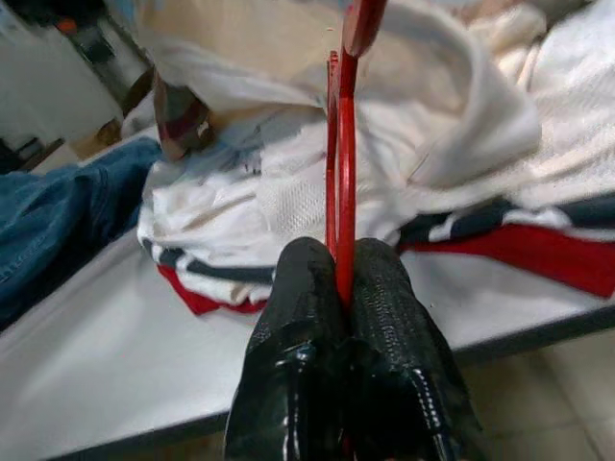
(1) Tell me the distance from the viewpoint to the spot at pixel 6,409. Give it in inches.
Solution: 10
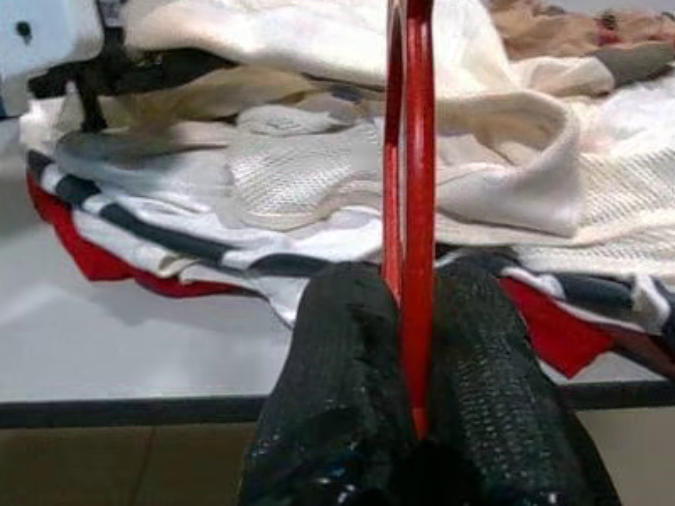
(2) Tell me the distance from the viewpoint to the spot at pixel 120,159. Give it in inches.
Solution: 13
